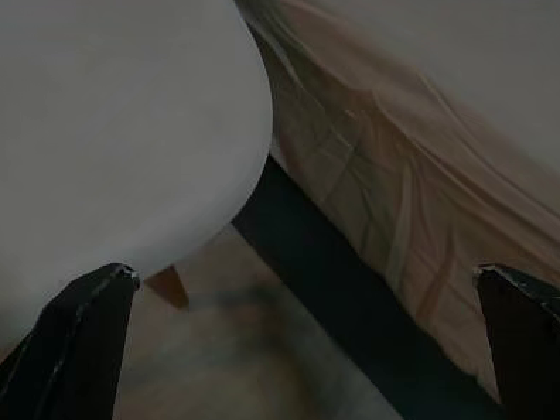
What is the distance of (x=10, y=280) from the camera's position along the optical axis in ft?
1.174

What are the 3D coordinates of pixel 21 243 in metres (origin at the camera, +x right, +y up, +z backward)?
(-0.167, -0.022, -0.366)

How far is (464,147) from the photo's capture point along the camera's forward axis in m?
0.502

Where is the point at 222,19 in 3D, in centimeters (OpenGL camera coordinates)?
(-4.6, 15.4, -46.7)

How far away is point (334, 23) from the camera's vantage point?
21.18 inches

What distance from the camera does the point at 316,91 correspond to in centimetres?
57.8

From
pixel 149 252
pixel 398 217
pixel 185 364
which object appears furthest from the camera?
pixel 185 364

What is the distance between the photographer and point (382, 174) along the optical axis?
22.50 inches

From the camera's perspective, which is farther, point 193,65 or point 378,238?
point 378,238

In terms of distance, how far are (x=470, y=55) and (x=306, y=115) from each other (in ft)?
0.551

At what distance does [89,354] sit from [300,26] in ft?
1.686

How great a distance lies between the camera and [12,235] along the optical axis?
0.366 metres

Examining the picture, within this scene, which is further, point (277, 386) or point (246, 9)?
point (277, 386)

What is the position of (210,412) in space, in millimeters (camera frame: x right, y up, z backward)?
(-97, -280, -788)

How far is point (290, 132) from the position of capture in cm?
62.9

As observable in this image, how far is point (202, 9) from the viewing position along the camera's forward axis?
1.532 ft

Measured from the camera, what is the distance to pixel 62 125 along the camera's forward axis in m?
0.407

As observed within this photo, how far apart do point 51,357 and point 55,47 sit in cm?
41.1

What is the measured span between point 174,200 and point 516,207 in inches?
11.31

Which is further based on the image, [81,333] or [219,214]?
[219,214]

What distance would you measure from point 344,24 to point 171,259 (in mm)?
275

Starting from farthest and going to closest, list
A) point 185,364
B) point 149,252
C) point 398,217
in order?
point 185,364 → point 398,217 → point 149,252

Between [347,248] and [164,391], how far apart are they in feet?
1.062
